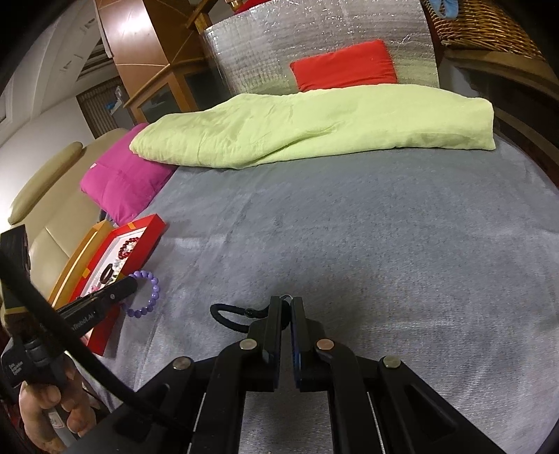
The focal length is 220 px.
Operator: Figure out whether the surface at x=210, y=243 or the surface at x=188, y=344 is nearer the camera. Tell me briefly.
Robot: The surface at x=188, y=344 is in front.
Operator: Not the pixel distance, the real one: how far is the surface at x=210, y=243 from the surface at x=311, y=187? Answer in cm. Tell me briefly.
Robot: I'd say 16.3 cm.
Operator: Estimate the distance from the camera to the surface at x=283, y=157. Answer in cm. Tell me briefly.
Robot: About 39.4 cm.
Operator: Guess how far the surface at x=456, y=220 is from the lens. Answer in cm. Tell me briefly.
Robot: The camera is 17.9 cm from the surface at x=456, y=220.
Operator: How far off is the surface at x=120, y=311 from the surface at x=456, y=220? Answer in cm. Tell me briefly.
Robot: About 46.4 cm, straight-line.
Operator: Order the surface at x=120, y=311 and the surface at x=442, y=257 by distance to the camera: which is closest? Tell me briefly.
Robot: The surface at x=442, y=257.
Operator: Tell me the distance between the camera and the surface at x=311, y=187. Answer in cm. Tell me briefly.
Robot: Roughly 29.8 cm.
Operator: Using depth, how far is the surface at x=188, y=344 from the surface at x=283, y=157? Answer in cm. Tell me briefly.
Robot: I get 35.6 cm.
